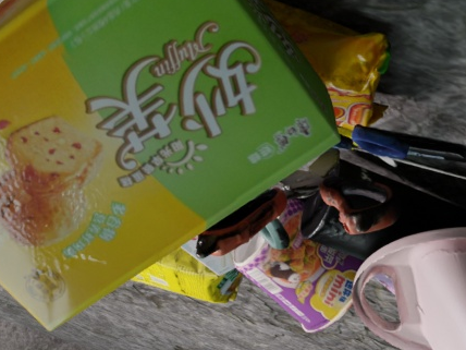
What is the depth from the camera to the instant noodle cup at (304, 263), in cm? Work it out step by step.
Edge pixels: (259, 233), (343, 316)
Actual size across the line of sight ≈ 11.0 cm
Apparent size = √((343 − 259)² + (316 − 233)²) = 118 px
Focal length ≈ 1000 px
Depth = focal length × actual size / apparent size = 1000 × 11.0 / 118 = 93.2 cm
